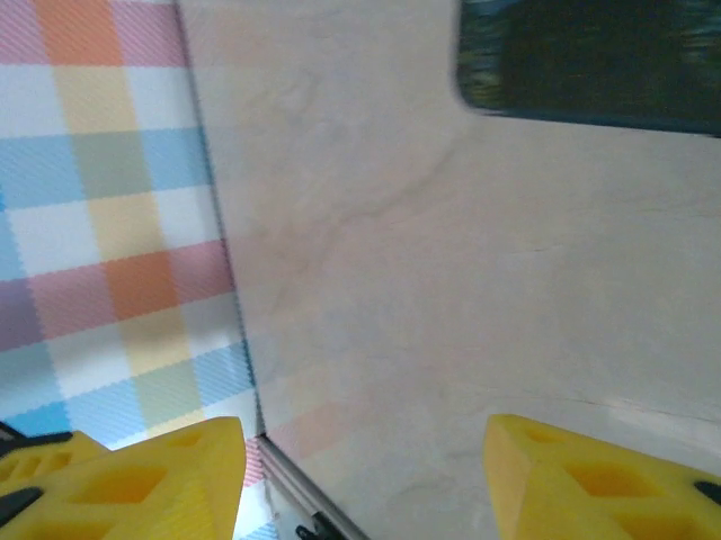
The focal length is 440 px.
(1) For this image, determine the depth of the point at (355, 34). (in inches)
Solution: I'd say 11.8 inches.
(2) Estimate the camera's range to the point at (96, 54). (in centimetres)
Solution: About 59.6 centimetres.
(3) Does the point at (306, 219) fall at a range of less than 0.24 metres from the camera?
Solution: Nope.
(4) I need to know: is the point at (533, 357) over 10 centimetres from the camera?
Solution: Yep.
